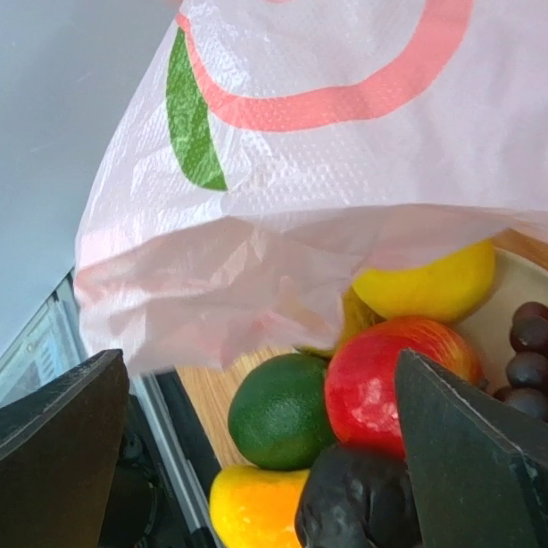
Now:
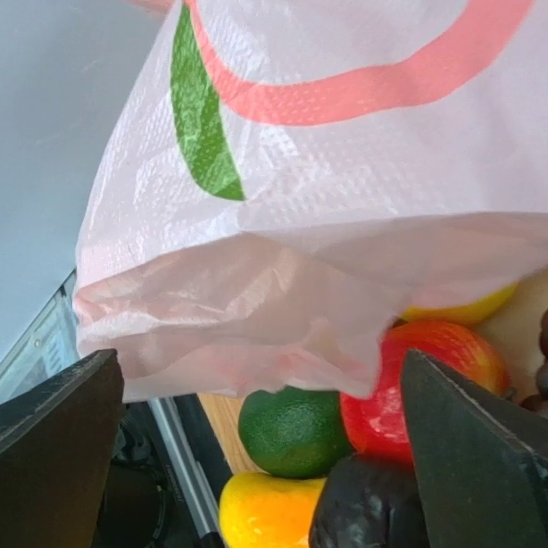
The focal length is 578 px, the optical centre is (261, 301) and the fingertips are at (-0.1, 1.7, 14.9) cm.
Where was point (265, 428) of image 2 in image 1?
[254, 422]
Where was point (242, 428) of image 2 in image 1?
[231, 424]
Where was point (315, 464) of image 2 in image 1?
[301, 456]
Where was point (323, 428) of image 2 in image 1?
[308, 421]
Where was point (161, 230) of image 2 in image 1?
[155, 216]
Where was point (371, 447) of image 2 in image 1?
[354, 437]
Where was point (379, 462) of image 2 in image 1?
[361, 450]
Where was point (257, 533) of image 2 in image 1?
[246, 522]
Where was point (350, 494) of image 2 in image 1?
[333, 479]
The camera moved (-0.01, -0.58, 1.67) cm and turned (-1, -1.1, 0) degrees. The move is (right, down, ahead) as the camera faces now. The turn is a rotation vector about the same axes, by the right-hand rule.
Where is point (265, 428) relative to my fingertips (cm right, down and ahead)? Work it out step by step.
In image 1: (254, 422)
Lens distortion: small
With the camera's turn undone = (254, 422) rotated by (1, 1.1, 0) degrees = (265, 412)
Disparity in y = 412 - 428 = -16 px
Pixels from centre = 412 - 301 = 111 px
Depth = (focal length * move down - pixels from centre * move ahead) / disparity = (578 * (-0.58) - 111 * 1.67) / (-16) = (-335.24 - 185.37) / (-16) = -520.61 / (-16) = 32.5 cm
Right of the camera = (x - centre x) * depth / focal length = (265 - 261) * 32.5 / 578 = 0.2 cm
Down from the camera = (y - centre y) * depth / focal length = (428 - 301) * 32.5 / 578 = 7.1 cm
Offset = (right, down, depth) - fingertips = (0.2, 7.1, 32.5) - (-0.1, 1.7, 14.9) = (0.3, 5.4, 17.6) cm
If I closed now, would that point be between the fingertips? no
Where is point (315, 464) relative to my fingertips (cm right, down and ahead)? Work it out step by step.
In image 1: (301, 456)
Lens distortion: small
With the camera's turn undone = (301, 456) rotated by (1, 1.1, 0) degrees = (312, 445)
Disparity in y = 445 - 464 = -19 px
Pixels from centre = 445 - 301 = 144 px
Depth = (focal length * move down - pixels from centre * move ahead) / disparity = (578 * (-0.58) - 144 * 1.67) / (-19) = (-335.24 - 240.48) / (-19) = -575.72 / (-19) = 30.3 cm
Right of the camera = (x - centre x) * depth / focal length = (315 - 261) * 30.3 / 578 = 2.8 cm
Down from the camera = (y - centre y) * depth / focal length = (464 - 301) * 30.3 / 578 = 8.5 cm
Offset = (right, down, depth) - fingertips = (2.8, 8.5, 30.3) - (-0.1, 1.7, 14.9) = (2.9, 6.8, 15.4) cm
If I closed now, would that point be between the fingertips? no
